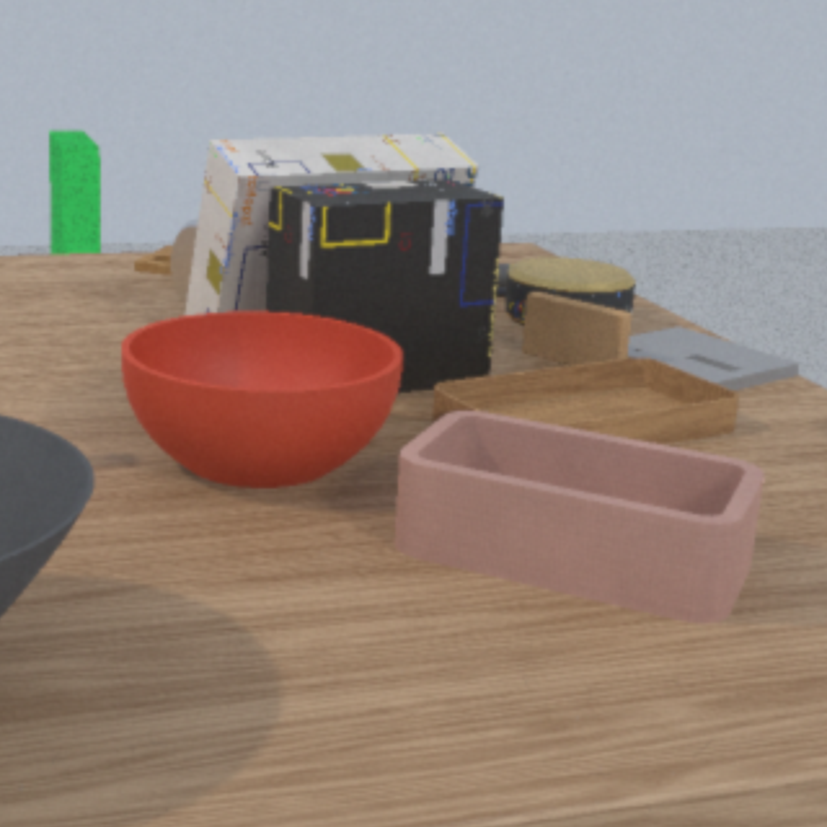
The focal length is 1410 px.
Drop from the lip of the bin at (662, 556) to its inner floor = 3.4cm
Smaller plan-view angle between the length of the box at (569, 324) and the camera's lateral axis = 38 deg
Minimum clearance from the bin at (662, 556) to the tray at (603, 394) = 4.6cm
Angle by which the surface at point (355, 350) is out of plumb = 6 deg
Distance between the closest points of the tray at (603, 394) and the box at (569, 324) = 2.1cm
